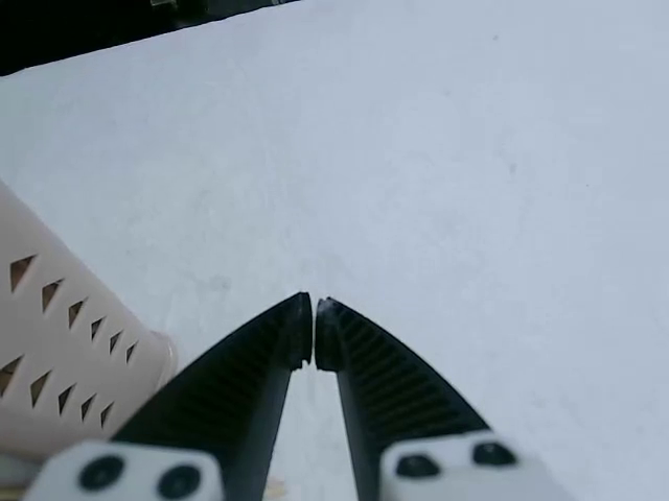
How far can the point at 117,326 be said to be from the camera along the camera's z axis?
196 millimetres

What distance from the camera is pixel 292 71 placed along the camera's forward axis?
1.187ft

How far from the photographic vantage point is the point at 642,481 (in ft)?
0.705

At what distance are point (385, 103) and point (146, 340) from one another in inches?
8.86

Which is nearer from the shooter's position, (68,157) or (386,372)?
(386,372)

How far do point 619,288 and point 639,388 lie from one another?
0.054m

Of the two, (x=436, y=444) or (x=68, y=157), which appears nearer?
(x=436, y=444)

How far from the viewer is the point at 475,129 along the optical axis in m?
0.323

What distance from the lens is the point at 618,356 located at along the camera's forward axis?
0.243m

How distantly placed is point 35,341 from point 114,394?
0.060 meters

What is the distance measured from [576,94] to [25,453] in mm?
368

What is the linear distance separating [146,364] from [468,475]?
187 millimetres

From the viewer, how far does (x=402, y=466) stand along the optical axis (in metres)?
0.075

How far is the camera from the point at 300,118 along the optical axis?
0.338m

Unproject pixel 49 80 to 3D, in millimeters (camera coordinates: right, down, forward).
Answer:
(-218, -128, 372)

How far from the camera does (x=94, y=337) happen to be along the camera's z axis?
0.180 metres

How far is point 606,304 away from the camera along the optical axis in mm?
257

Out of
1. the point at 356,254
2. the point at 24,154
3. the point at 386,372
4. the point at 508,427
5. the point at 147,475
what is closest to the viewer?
the point at 147,475

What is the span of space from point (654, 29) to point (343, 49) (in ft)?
0.780

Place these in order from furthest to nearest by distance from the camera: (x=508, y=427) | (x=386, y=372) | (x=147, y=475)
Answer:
(x=508, y=427)
(x=386, y=372)
(x=147, y=475)

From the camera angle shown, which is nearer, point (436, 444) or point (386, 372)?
point (436, 444)

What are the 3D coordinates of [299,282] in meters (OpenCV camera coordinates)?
(-0.017, 0.022, 0.276)

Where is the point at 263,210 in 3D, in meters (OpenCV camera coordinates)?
(-0.041, -0.021, 0.302)
